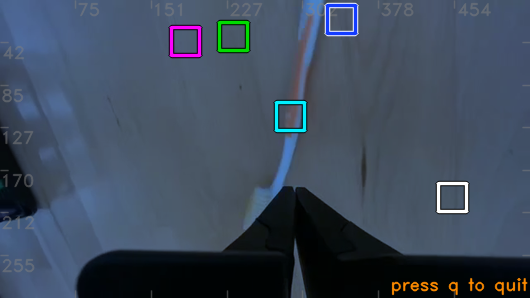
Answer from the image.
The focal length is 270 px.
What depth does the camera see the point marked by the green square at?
Looks like 0.147 meters.

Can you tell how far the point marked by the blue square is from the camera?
About 0.127 meters.

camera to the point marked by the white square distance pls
Close to 0.136 meters.

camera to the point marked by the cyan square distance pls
The camera is 0.150 meters from the point marked by the cyan square.

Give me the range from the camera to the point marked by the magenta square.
I'd say 0.157 meters.

